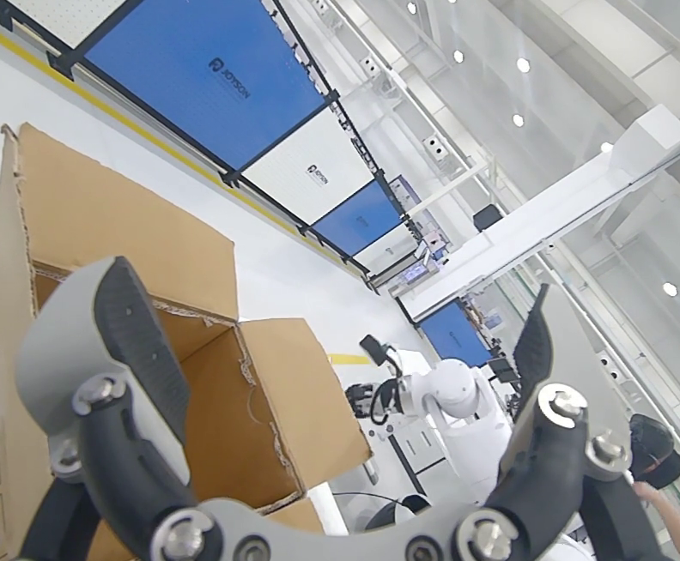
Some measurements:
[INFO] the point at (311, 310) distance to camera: 3.57 meters
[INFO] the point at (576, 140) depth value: 8.33 meters
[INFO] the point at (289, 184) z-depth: 3.87 meters
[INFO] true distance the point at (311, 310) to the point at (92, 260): 3.21 meters
